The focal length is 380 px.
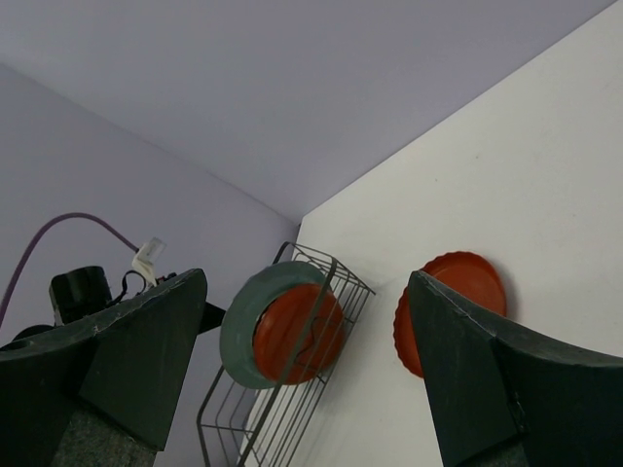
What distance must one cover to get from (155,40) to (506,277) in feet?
2.407

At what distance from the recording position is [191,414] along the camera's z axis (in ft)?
2.651

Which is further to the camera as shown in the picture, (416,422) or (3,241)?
(3,241)

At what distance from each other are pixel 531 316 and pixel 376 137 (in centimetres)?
50.2

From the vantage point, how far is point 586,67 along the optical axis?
1.647ft

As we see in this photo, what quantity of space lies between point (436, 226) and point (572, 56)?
0.301 meters

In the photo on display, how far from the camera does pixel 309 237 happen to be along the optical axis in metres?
0.990

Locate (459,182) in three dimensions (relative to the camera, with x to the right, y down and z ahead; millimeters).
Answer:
(222, -77, 606)

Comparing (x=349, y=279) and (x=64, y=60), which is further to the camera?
(x=64, y=60)

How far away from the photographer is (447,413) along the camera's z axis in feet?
0.343

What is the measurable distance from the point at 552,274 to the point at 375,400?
0.949 ft

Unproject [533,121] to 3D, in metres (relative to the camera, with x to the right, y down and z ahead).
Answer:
(0.302, -0.155, 0.535)

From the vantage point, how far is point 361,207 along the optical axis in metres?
0.837

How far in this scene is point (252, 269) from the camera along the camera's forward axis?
101.4cm

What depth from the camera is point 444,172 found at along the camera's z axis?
2.135 feet

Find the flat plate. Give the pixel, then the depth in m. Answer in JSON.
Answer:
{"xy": [471, 278], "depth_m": 0.494}

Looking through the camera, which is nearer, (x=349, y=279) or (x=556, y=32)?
(x=556, y=32)

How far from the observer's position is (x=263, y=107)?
2.630 feet

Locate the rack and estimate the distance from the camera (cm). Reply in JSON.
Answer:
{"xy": [292, 409], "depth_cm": 69.2}
